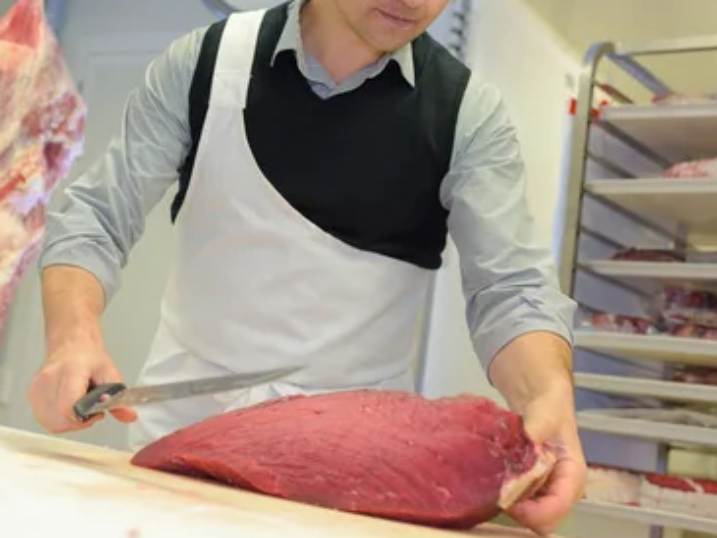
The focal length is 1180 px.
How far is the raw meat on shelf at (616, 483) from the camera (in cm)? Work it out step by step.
Opposite edges: (586, 481), (640, 489)
Actual size ≈ 16.0 cm
Apparent size = √((640 - 586)² + (489 - 481)²) = 55 px
Distance = focal length × actual size / apparent size = 1180 × 16.0 / 55 = 343.3 cm
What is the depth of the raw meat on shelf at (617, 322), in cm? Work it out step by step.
Opposite edges: (586, 319), (656, 327)
Actual size ≈ 21.6 cm
Apparent size = √((656 - 586)² + (327 - 319)²) = 70 px
Distance = focal length × actual size / apparent size = 1180 × 21.6 / 70 = 364.1 cm
